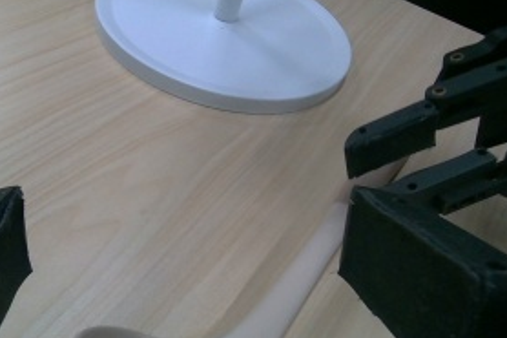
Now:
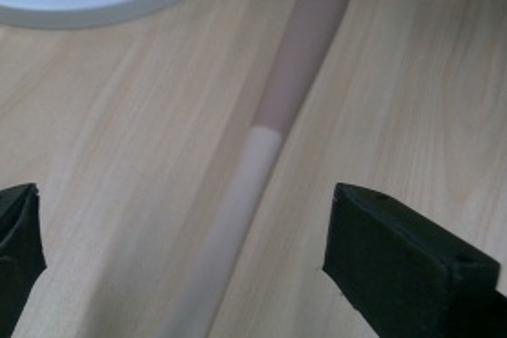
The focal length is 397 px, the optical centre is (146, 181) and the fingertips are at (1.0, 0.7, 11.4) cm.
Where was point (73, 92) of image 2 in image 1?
[198, 145]
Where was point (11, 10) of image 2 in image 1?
[167, 78]
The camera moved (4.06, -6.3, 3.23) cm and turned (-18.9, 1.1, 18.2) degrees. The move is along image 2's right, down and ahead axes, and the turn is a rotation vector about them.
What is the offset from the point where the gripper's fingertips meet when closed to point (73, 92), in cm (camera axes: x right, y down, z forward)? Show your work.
Match in image 1: (198, 145)
Lens distortion: small
With the camera's turn undone = (198, 145) rotated by (18.9, -1.1, -18.2) degrees = (158, -9)
Parallax in y = -9 − 92 = -101 px
Pixels from centre = -9 − 181 = -190 px
Depth = (focal length × move down − pixels from centre × move ahead) / parallax = (397 × (-6.3) − (-190) × 3.23) / (-101) = (-2501.1 − (-613.7)) / (-101) = -1887.4 / (-101) = 18.7 cm
Right of the camera = (x − centre x) × depth / focal length = (73 − 146) × 18.7 / 397 = -3.4 cm
Down from the camera = (y − centre y) × depth / focal length = (92 − 181) × 18.7 / 397 = -4.2 cm
Offset = (right, down, depth) − fingertips = (-3.4, -4.2, 18.7) − (1.0, 0.7, 11.4) = (-4.4, -4.9, 7.3) cm
Between the fingers? no
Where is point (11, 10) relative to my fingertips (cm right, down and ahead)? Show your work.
Match in image 1: (167, 78)
Lens distortion: small
With the camera's turn undone = (167, 78) rotated by (18.9, -1.1, -18.2) degrees = (101, -79)
Parallax in x = 101 − 11 = 90 px
Pixels from centre = 101 − 146 = -45 px
Depth = (focal length × move right − pixels from centre × move ahead) / parallax = (397 × 4.06 − (-45) × 3.23) / 90 = (1611.82 − (-145.35)) / 90 = 1757.17 / 90 = 19.5 cm
Right of the camera = (x − centre x) × depth / focal length = (11 − 146) × 19.5 / 397 = -6.6 cm
Down from the camera = (y − centre y) × depth / focal length = (10 − 181) × 19.5 / 397 = -8.4 cm
Offset = (right, down, depth) − fingertips = (-6.6, -8.4, 19.5) − (1.0, 0.7, 11.4) = (-7.6, -9.1, 8.1) cm
Between the fingers? no
